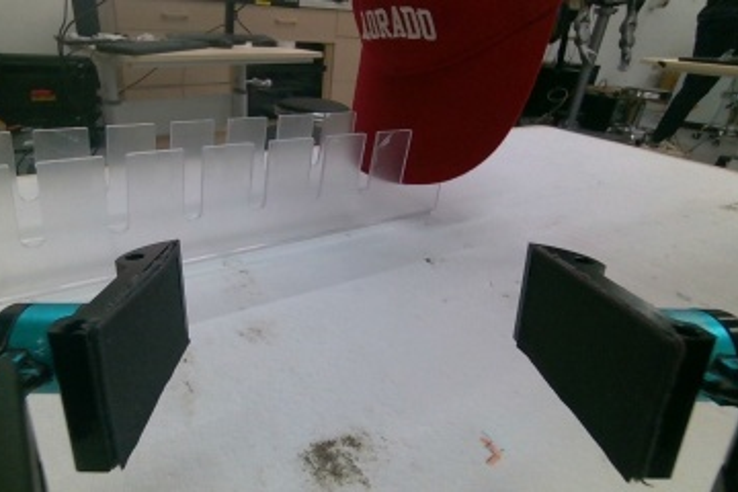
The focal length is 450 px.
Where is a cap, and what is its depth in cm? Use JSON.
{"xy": [454, 52], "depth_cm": 26.8}
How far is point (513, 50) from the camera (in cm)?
26.1
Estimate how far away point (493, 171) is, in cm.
45.9
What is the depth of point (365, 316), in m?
0.23
